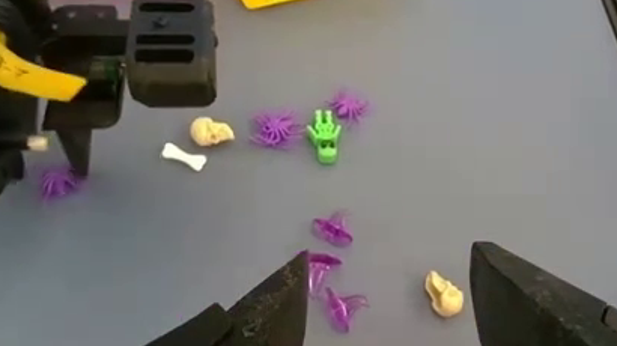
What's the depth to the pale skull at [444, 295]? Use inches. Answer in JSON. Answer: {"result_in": 9.6}
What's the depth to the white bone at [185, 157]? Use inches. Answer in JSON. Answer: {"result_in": 11.0}
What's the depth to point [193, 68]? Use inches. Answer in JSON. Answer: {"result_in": 7.4}
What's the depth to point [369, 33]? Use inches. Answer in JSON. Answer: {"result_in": 14.1}
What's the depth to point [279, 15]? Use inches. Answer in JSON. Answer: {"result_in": 14.0}
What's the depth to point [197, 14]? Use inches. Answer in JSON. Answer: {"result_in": 7.9}
